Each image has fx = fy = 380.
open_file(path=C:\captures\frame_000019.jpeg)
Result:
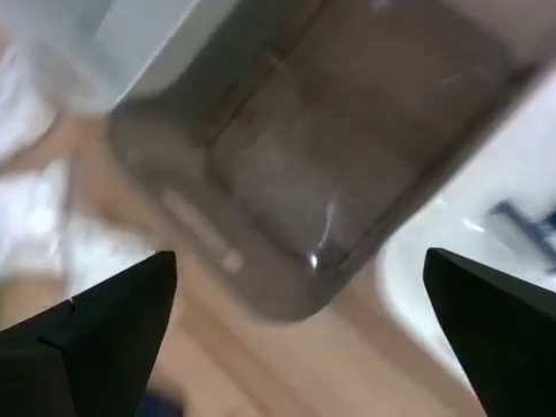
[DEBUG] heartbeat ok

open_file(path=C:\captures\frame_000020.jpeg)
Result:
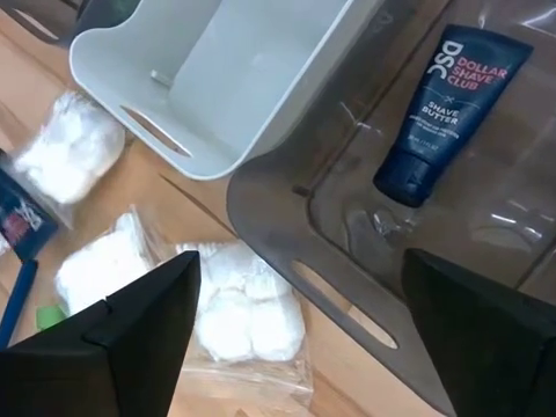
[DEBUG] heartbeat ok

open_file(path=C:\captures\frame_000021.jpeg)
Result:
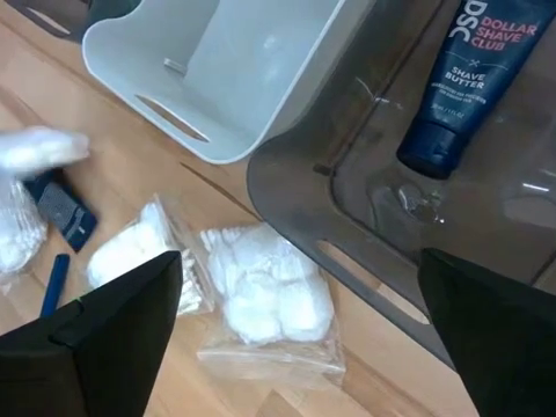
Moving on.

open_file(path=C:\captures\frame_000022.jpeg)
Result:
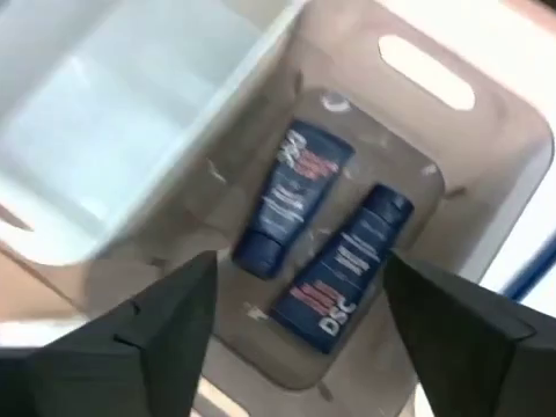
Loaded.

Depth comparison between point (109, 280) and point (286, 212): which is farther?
point (286, 212)

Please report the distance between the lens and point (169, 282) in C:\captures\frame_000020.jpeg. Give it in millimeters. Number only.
84

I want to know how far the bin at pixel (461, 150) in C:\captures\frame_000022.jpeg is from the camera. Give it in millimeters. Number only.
227

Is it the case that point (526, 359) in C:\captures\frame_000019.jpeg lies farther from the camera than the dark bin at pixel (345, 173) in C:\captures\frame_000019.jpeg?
nope

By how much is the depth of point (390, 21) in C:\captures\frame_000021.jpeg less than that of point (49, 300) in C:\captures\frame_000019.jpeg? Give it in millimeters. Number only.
95

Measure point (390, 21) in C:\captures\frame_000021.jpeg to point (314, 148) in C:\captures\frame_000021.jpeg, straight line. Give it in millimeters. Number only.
77

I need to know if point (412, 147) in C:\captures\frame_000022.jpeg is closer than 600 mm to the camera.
yep

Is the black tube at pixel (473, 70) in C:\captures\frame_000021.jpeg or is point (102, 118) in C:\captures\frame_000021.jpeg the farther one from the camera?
point (102, 118) in C:\captures\frame_000021.jpeg

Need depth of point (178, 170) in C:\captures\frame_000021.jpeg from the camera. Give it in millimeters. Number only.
287

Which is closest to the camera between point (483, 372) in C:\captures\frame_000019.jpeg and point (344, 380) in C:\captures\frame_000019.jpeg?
point (483, 372) in C:\captures\frame_000019.jpeg

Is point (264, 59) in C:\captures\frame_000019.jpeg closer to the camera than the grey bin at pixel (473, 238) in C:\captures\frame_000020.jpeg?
nope

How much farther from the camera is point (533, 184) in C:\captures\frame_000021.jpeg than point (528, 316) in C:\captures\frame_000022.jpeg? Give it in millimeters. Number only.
119

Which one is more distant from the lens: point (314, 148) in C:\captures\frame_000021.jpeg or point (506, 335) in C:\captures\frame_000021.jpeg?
point (314, 148) in C:\captures\frame_000021.jpeg

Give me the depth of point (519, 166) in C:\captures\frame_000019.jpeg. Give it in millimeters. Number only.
201

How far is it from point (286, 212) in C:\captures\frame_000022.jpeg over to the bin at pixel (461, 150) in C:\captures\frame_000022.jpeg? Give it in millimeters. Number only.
112

